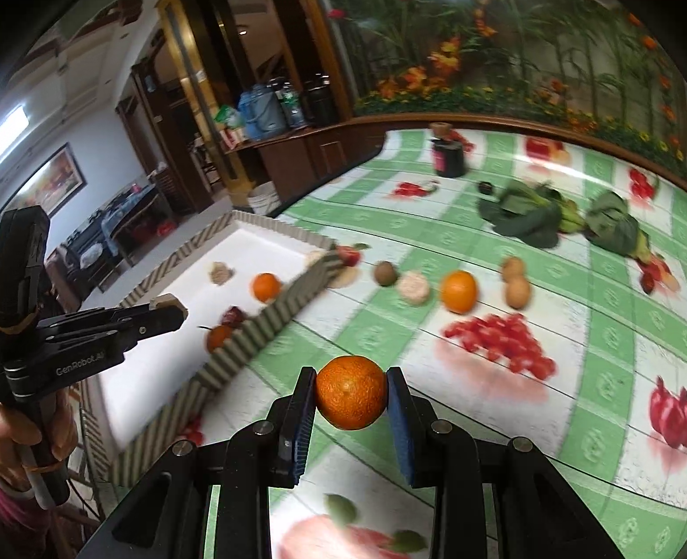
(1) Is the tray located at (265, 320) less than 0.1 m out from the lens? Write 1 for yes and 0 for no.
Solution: 0
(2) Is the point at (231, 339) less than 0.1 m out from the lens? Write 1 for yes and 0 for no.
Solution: 0
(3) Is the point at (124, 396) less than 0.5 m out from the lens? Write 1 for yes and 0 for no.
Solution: 1
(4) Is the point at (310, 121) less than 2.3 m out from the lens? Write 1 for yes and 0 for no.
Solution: 1
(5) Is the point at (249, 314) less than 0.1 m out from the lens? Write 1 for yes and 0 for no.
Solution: 0
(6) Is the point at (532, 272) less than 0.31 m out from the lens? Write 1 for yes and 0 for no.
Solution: 1
